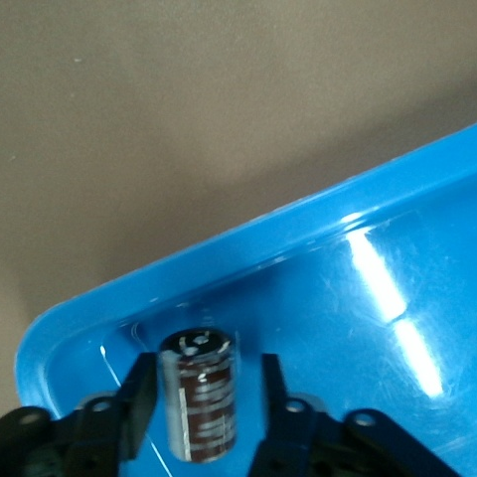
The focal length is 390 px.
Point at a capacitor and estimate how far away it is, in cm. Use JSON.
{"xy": [196, 357], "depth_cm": 14.1}
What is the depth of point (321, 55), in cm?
14.4
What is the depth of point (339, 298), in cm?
16.1
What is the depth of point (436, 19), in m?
0.138
